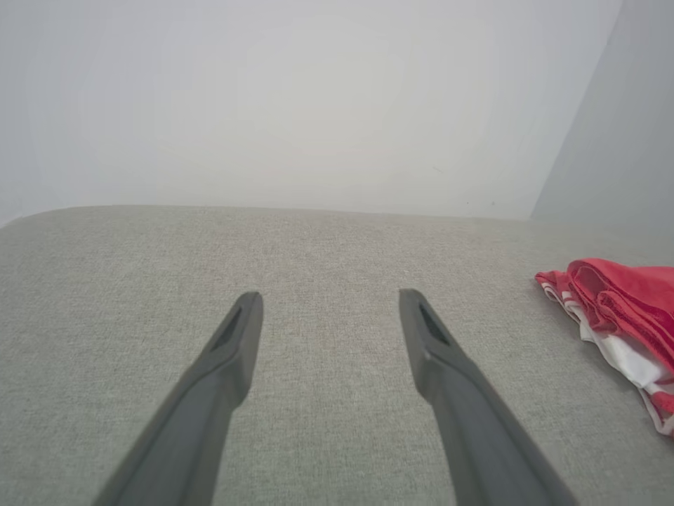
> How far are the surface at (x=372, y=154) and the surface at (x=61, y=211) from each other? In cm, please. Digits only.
47.9
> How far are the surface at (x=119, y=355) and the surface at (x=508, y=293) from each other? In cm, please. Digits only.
31.9
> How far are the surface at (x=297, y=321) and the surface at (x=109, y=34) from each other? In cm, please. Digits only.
52.0
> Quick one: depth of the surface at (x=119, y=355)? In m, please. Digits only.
0.229
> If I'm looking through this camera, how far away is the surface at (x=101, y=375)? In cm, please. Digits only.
21.6
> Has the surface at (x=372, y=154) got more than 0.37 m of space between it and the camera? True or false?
True
